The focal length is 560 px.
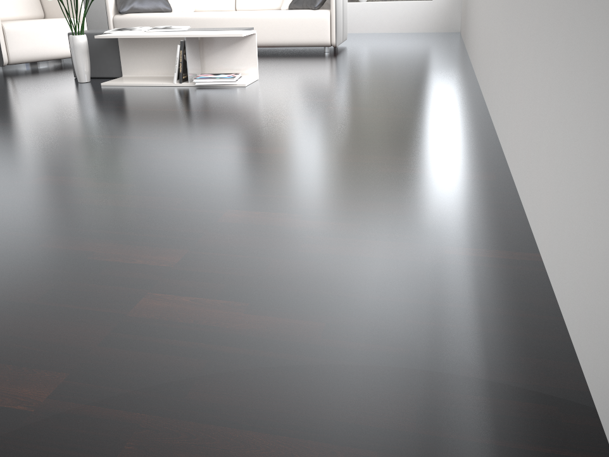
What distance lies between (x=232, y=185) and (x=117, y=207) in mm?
334

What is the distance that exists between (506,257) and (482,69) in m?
2.06

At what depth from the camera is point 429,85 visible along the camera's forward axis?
3.21 meters

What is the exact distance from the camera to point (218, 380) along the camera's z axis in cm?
86

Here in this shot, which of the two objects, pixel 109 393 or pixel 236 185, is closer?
pixel 109 393

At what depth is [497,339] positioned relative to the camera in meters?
0.93

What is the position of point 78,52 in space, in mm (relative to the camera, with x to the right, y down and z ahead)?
(-1483, -1151, 3550)

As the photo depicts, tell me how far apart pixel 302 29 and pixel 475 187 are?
3.73m

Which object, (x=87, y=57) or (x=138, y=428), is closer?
(x=138, y=428)

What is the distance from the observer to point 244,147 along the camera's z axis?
206 cm

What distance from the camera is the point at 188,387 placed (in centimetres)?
85

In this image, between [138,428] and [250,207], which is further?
[250,207]

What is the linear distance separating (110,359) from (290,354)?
29 cm

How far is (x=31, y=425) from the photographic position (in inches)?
31.1

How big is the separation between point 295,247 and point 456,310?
15.7 inches

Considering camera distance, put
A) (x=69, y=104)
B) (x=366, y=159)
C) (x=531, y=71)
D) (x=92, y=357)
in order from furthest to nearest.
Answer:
(x=69, y=104) > (x=366, y=159) > (x=531, y=71) > (x=92, y=357)

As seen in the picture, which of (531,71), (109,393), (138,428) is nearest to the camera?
(138,428)

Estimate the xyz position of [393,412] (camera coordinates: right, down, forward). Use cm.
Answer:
(12, 25, 79)

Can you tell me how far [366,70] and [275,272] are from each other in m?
2.98

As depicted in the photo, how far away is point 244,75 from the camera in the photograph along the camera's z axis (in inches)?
141

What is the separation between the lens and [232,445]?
0.75 m

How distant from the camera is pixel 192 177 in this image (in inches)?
68.7

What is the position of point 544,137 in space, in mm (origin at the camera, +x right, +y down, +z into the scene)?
(519, -197, 1188)
